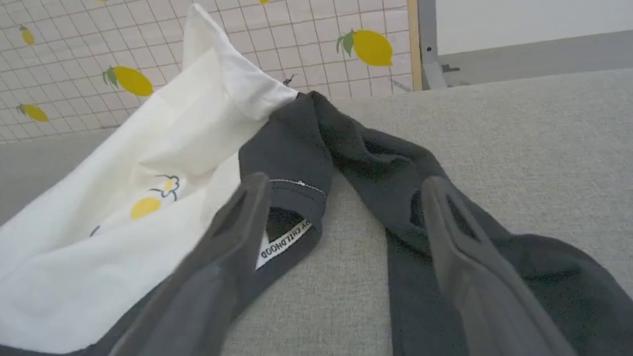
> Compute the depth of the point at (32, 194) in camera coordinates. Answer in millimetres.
About 358 mm.
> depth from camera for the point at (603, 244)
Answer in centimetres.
About 19.7 cm.
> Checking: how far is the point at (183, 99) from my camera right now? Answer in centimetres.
About 31.0 cm.
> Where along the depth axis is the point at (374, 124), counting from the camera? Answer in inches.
About 13.1 in.
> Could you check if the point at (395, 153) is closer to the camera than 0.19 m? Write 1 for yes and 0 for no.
0
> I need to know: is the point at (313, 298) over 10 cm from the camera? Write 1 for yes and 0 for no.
1
